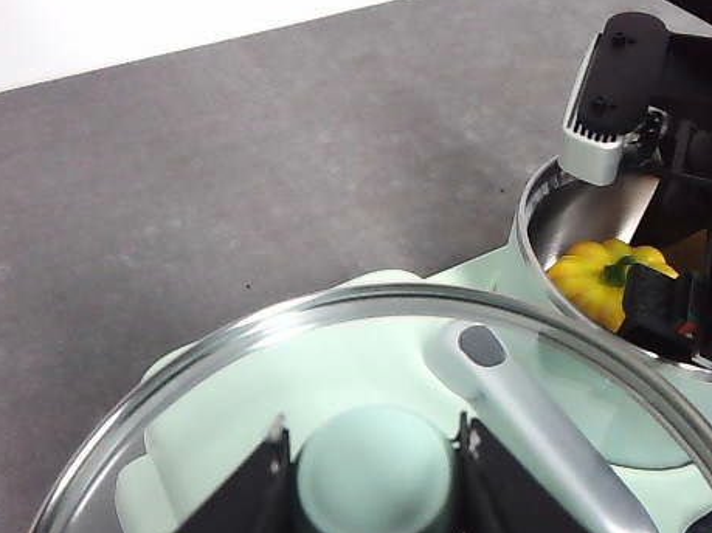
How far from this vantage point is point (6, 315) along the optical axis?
18.08 inches

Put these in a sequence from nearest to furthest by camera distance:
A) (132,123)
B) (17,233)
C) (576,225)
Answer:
(576,225) < (17,233) < (132,123)

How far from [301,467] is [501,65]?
644 millimetres

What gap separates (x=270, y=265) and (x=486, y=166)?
8.22 inches

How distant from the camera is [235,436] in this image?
1.056 ft

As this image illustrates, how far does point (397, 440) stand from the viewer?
11.7 cm

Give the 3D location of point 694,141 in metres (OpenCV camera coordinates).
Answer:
(0.143, -0.053, 0.297)

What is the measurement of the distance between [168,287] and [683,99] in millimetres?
337

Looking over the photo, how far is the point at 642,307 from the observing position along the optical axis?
0.310 meters

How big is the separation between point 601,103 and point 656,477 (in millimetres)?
193

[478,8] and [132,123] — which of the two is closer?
[132,123]

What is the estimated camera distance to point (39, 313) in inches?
18.19

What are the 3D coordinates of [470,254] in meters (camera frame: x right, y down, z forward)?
(0.085, -0.009, 0.522)

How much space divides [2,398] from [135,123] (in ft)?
0.869

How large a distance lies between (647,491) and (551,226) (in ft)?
0.475

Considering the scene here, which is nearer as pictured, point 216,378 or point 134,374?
point 216,378

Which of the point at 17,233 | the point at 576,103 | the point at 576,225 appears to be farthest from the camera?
the point at 17,233

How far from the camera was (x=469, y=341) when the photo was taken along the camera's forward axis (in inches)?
12.78

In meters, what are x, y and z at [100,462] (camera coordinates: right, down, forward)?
(-0.059, 0.046, 0.165)

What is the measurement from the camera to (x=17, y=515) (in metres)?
0.376

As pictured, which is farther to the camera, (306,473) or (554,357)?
(554,357)

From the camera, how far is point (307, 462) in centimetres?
11.5

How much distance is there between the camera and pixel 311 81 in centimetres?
65.2
